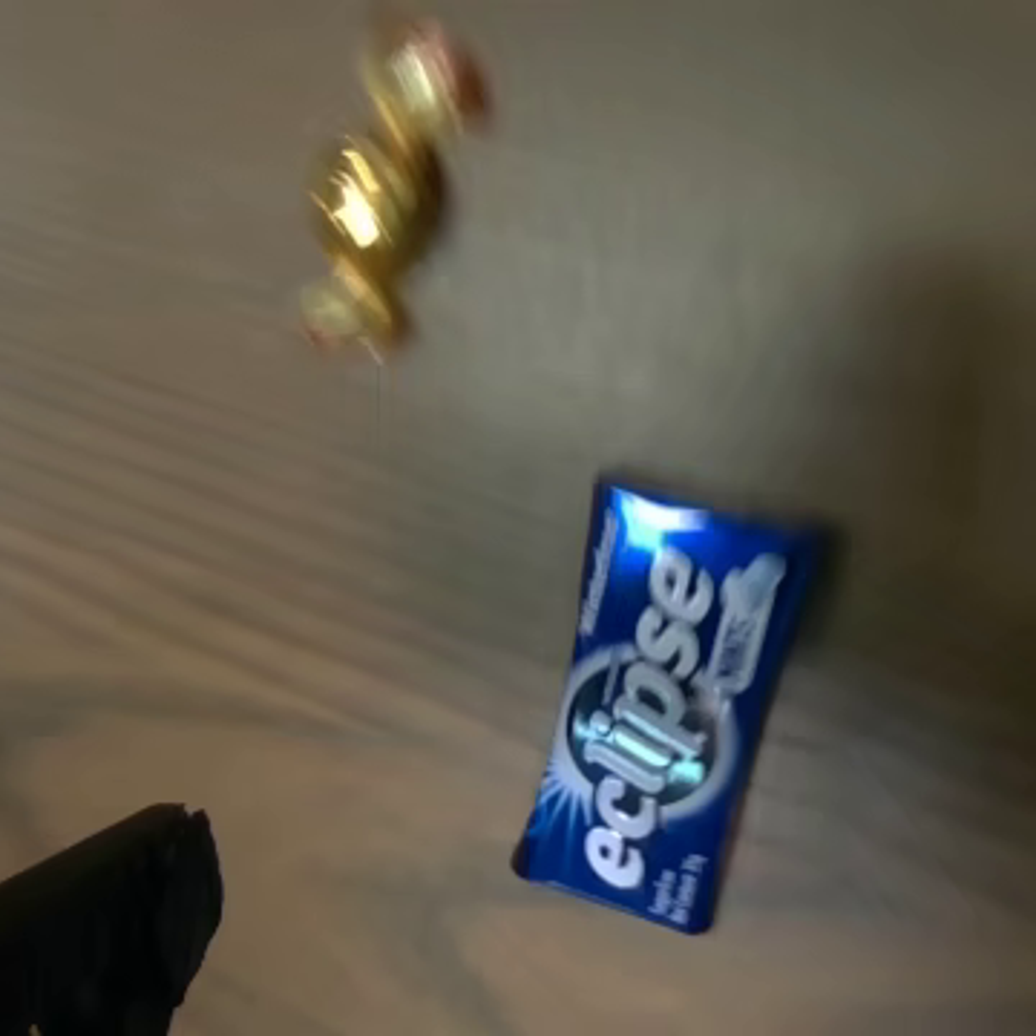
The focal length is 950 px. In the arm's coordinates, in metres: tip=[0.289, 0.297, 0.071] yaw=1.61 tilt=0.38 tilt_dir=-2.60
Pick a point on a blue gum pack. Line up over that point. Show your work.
Blue gum pack: pixel (669, 706)
Going straight down, the gripper lands at: (738, 654)
Gap right in the image ≈ -0.011 m
Gap up in the image ≈ -0.011 m
Image right, in the arm's axes = (cos(yaw), sin(yaw)) = (cos(1.61), sin(1.61)) = (-0.039, 0.999)
Image up, in the arm's axes = (-sin(yaw), cos(yaw)) = (-0.999, -0.039)
Move = gap right × image right + gap up × image up = -0.011 × (-0.039, 0.999) + (-0.011) × (-0.999, -0.039) = (0.011, -0.011) m
Target = tip + move = (0.289, 0.297) + (0.011, -0.011) = (0.300, 0.286) m
Distance to move = √(0.011² + (-0.011)²) = 0.016 m
Lined up before moving (within 0.02 m)? 0.016 < 0.02, so yes
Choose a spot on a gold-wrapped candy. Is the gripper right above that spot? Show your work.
Gold-wrapped candy: pixel (384, 188)
Going straight down, the gripper lands at: (738, 654)
Gap right in the image ≈ -0.069 m
Gap up in the image ≈ 0.078 m
Image right, in the arm's axes = (cos(yaw), sin(yaw)) = (cos(1.61), sin(1.61)) = (-0.039, 0.999)
Image up, in the arm's axes = (-sin(yaw), cos(yaw)) = (-0.999, -0.039)
Move = gap right × image right + gap up × image up = -0.069 × (-0.039, 0.999) + 0.078 × (-0.999, -0.039) = (-0.075, -0.072) m
Target = tip + move = (0.289, 0.297) + (-0.075, -0.072) = (0.214, 0.225) m
Distance to move = √((-0.075)² + (-0.072)²) = 0.104 m
Lined up (within 0.02 m)? 0.104 ≥ 0.02, so no
